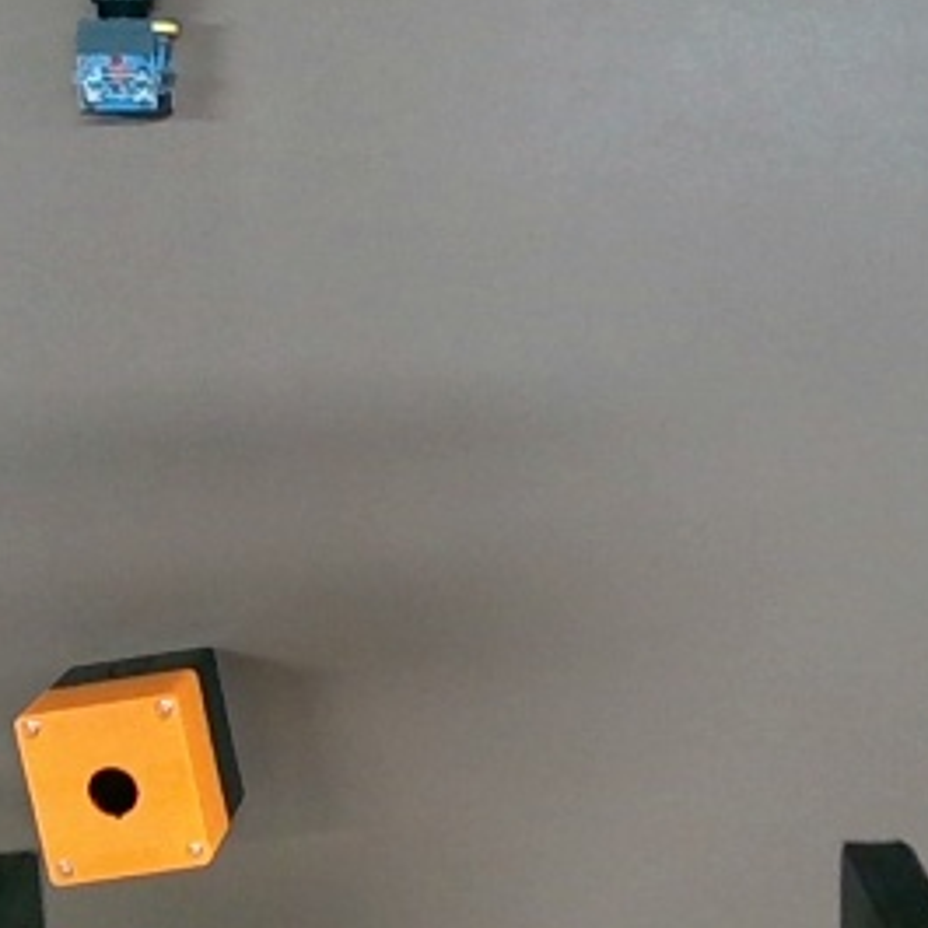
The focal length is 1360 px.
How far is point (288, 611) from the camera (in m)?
0.63
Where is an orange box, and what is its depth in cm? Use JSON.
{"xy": [124, 747], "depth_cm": 57.7}
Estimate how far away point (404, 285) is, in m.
0.61
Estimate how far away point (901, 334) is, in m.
0.61
